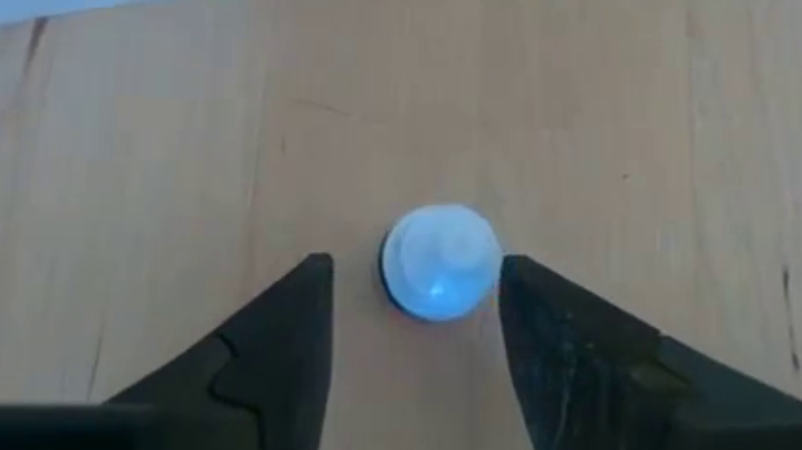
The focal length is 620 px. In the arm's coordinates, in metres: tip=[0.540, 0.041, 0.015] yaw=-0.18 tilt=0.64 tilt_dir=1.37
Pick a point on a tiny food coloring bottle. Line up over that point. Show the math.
Tiny food coloring bottle: pixel (441, 259)
Where the gripper would land: (410, 303)
Gap right in the image ≈ 0.006 m
Gap up in the image ≈ 0.007 m
Image right, in the arm's axes = (cos(yaw), sin(yaw)) = (cos(-0.18), sin(-0.18)) = (0.984, -0.179)
Image up, in the arm's axes = (-sin(yaw), cos(yaw)) = (0.179, 0.984)
Move = gap right × image right + gap up × image up = 0.006 × (0.984, -0.179) + 0.007 × (0.179, 0.984) = (0.007, 0.006) m
New position = tip + move = (0.540, 0.041) + (0.007, 0.006) = (0.547, 0.047) m
Length of the move = √(0.007² + 0.006²) = 0.009 m
Lined up before the move (within 0.02 m)? 0.009 < 0.02, so yes
